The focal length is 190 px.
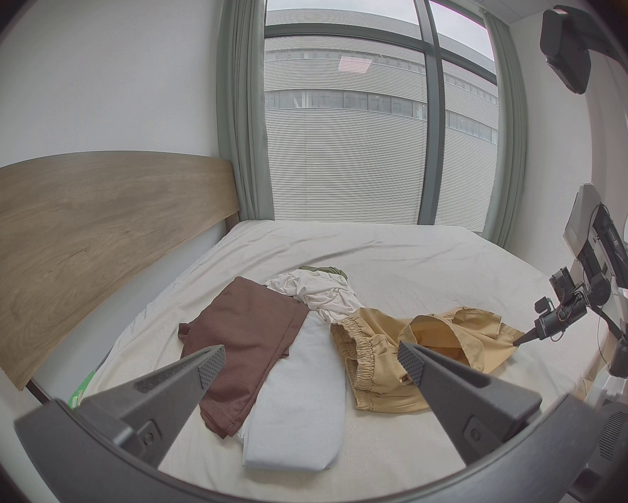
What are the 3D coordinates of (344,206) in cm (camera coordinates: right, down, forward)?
(25.6, -37.0, 151.0)

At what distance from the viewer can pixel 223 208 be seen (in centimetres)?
109.0

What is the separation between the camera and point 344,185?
1.454m

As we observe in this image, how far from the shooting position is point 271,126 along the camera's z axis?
1.254 m

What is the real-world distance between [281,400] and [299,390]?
1.50 inches

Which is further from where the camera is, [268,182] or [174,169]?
[268,182]

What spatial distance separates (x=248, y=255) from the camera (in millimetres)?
807

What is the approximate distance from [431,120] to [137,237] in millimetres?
2040

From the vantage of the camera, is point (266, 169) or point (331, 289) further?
point (266, 169)

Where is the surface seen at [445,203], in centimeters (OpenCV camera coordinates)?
(118.7, -43.6, 144.9)

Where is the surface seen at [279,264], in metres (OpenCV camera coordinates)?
(-0.137, 0.053, 0.734)

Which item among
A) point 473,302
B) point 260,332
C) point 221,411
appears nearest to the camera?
point 221,411

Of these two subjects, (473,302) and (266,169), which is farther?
(266,169)

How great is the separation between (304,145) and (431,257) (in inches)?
46.58

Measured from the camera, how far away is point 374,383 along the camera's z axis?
0.246 metres

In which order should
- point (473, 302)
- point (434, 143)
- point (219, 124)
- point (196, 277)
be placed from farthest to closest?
1. point (434, 143)
2. point (219, 124)
3. point (196, 277)
4. point (473, 302)

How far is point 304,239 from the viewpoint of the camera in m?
1.001

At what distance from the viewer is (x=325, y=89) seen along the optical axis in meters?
1.167

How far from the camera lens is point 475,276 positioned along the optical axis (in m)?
0.654

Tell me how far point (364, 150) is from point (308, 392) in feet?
5.152

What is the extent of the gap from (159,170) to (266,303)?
2.145ft

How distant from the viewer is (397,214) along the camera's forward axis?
1.564 meters

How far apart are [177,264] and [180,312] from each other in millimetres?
375
